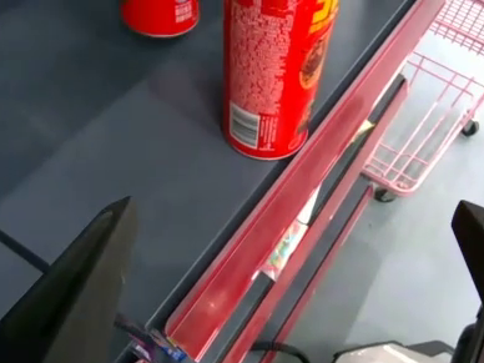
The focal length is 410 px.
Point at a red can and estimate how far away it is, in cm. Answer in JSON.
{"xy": [277, 30], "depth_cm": 22.7}
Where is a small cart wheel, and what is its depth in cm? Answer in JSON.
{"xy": [472, 126], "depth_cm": 165.7}
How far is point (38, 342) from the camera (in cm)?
7.5
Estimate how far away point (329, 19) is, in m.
0.233
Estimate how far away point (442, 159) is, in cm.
158.1
